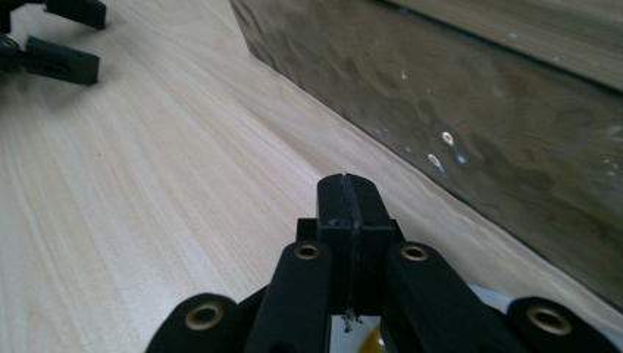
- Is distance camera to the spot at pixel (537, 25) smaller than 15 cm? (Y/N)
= Y
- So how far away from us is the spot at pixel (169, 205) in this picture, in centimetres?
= 17.1
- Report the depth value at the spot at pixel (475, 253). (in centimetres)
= 13.1
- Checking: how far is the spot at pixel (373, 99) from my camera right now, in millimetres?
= 144
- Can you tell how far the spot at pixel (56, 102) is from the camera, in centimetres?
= 24.2
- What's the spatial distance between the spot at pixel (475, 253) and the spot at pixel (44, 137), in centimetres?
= 27.5
